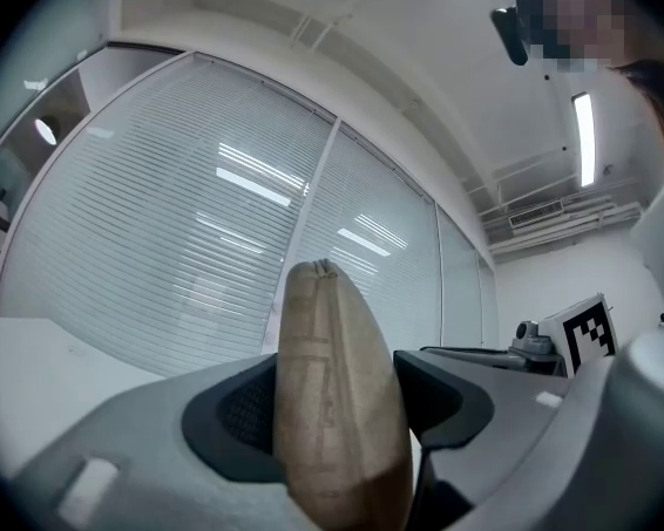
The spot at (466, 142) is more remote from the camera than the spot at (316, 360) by 63.7in.
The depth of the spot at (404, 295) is 36.2in.
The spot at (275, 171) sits 27.0in from the camera.
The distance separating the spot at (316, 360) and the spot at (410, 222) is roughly 49.4in.
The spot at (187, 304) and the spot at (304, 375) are 21.6in apart.
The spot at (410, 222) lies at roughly 45.0in from the camera.
